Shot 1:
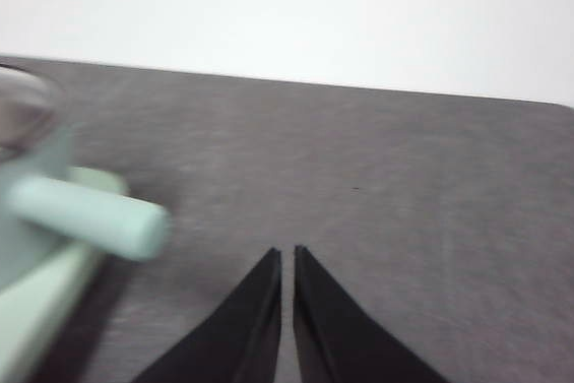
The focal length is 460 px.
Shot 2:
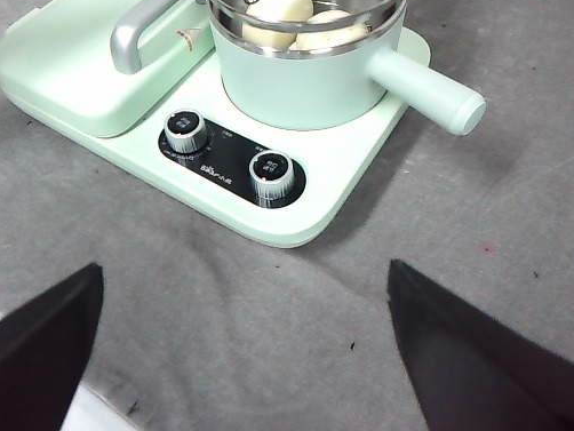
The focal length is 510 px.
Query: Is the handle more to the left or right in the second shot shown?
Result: Right.
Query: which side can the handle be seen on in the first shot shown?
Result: Left.
